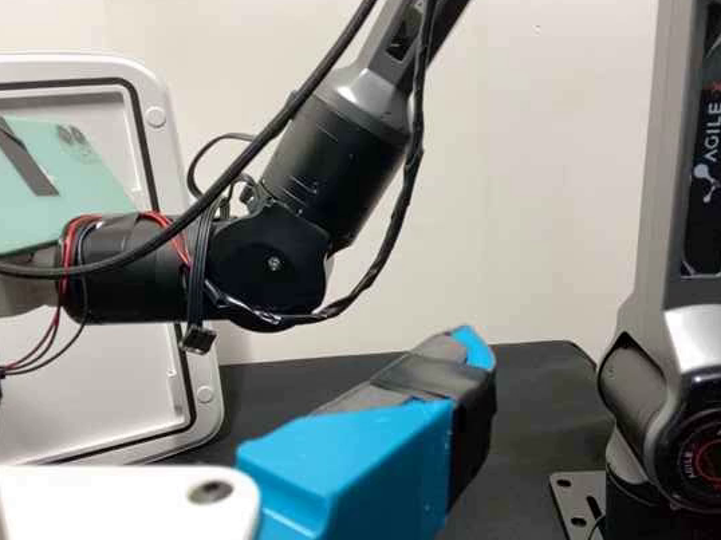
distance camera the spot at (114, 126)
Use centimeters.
50.9
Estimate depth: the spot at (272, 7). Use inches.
25.7
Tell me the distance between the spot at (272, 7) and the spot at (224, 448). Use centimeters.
45.8
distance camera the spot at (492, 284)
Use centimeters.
72.8
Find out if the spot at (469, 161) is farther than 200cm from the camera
No
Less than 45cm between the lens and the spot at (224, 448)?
No
